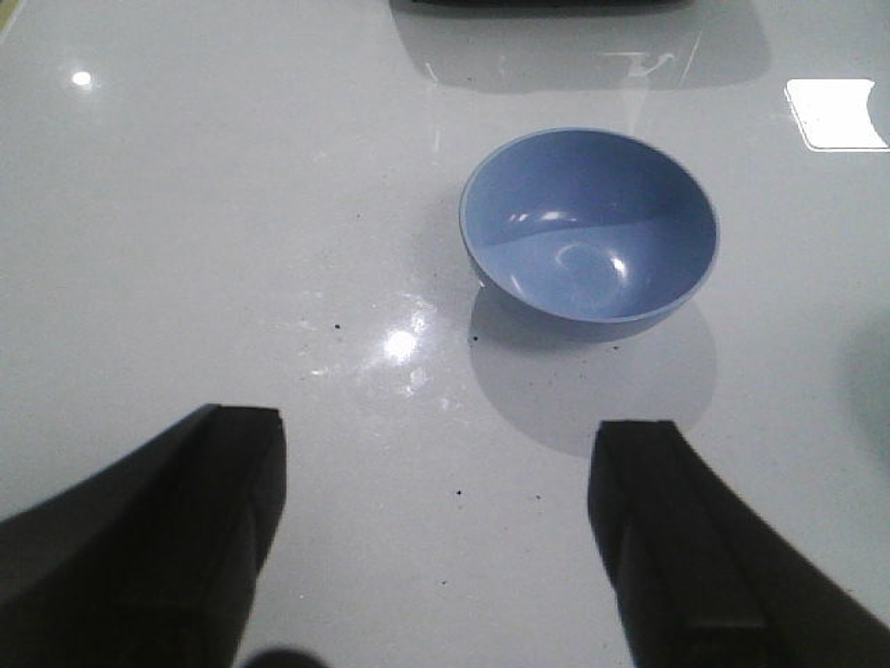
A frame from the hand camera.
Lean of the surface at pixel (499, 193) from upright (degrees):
20
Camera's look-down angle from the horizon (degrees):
58
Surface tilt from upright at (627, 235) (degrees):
54
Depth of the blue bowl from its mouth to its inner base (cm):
5.4
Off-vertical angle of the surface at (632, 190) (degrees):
23
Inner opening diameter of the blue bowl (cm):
12.7
